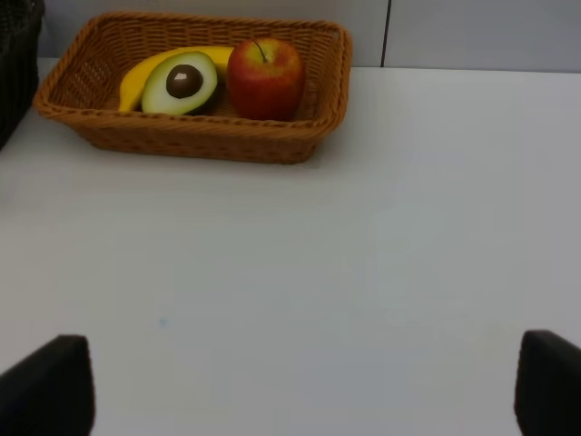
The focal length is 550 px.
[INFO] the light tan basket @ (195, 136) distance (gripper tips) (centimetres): 44.3
